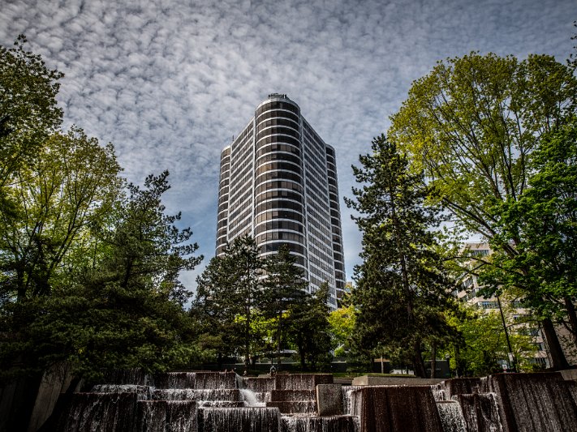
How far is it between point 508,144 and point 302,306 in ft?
81.6

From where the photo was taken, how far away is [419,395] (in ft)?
35.8

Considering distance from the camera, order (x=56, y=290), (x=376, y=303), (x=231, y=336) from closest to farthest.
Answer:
(x=56, y=290)
(x=376, y=303)
(x=231, y=336)

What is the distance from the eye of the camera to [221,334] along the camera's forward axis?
33635mm

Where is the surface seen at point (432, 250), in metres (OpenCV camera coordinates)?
(9.37, 2.23, 23.22)

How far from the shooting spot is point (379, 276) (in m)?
25.0

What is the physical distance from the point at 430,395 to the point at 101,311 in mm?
12623

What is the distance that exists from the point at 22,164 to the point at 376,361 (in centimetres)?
4527

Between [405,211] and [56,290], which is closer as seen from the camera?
[56,290]

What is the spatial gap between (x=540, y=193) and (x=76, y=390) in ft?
78.7

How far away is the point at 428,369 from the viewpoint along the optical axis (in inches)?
1916

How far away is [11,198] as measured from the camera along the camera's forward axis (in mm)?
19593

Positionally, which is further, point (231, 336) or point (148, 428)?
point (231, 336)

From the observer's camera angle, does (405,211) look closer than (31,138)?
No

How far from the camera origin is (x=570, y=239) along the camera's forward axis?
1639 centimetres

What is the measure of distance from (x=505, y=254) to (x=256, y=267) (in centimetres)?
2628

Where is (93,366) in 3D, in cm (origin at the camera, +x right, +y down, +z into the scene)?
(-723, 561, 1310)

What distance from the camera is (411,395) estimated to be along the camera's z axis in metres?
10.9

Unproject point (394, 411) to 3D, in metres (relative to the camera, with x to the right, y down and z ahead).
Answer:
(3.18, 5.87, 10.65)

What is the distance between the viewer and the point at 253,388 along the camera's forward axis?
66.2ft

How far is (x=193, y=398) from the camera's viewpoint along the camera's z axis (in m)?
16.1

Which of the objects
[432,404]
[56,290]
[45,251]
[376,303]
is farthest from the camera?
[376,303]

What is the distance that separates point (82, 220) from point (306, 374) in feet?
52.3
